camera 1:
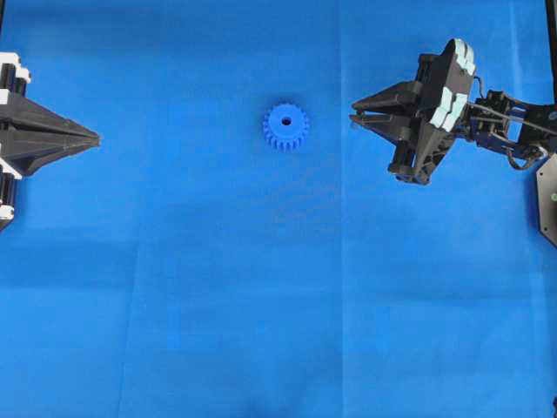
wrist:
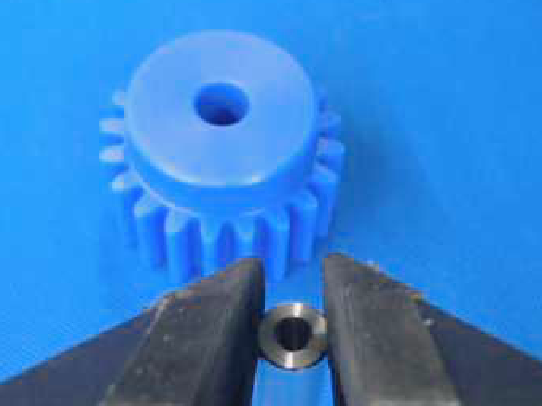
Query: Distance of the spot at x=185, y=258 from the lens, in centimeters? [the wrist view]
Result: 27.0
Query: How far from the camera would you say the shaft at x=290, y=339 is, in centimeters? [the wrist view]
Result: 16.2
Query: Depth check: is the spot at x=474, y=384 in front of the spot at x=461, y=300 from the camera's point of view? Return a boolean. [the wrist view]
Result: true
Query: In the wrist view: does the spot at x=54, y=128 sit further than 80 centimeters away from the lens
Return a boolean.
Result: false
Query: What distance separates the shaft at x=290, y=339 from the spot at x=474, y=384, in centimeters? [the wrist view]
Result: 7.0
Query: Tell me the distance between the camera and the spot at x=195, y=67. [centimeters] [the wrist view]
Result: 26.7
